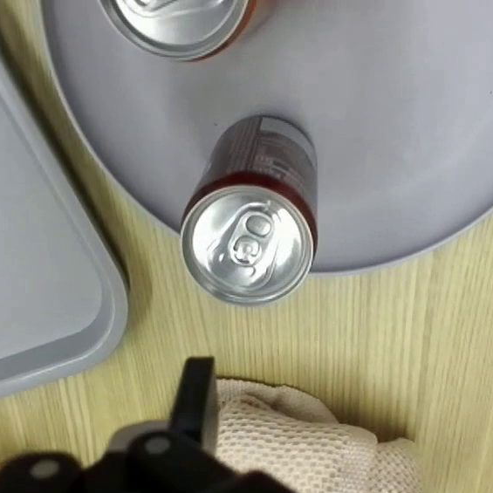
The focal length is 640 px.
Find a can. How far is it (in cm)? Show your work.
Position in the image: (249, 223)
Edges: (186, 210), (314, 210)
Apparent size = 314 - 186 = 128 px
Physical size ~ 5.1 cm
Depth = focal length * physical size / apparent size = 640 * 5.1 / 128 = 25.5 cm
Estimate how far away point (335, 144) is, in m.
0.338
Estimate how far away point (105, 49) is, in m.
0.320
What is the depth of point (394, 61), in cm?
31.6
